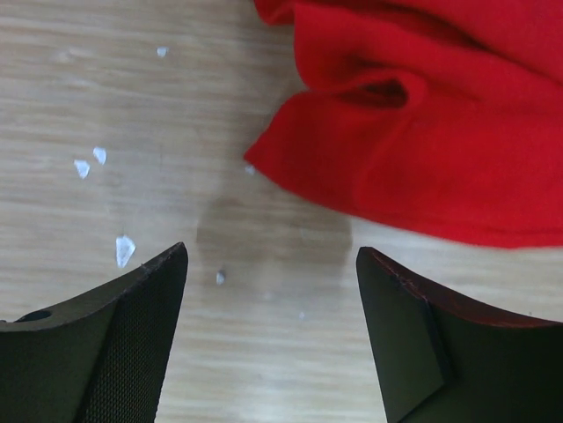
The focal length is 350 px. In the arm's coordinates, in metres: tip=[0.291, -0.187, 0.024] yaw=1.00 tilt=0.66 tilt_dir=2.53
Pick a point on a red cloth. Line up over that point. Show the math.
Red cloth: pixel (425, 129)
Going straight down, the gripper lands at: (274, 246)
Gap right in the picture: about 0.064 m
Gap up in the picture: about 0.053 m
Picture right, in the arm's axes = (cos(yaw), sin(yaw)) = (cos(1.00), sin(1.00)) = (0.540, 0.841)
Picture up, in the arm's axes = (-sin(yaw), cos(yaw)) = (-0.841, 0.540)
Move = gap right * picture right + gap up * picture up = 0.064 * (0.540, 0.841) + 0.053 * (-0.841, 0.540) = (-0.010, 0.082) m
Target = tip + move = (0.291, -0.187) + (-0.010, 0.082) = (0.281, -0.105) m
Length of the move = sqrt((-0.010)^2 + 0.082^2) = 0.083 m
Already lined up (within 0.02 m)? 0.083 >= 0.02, so no
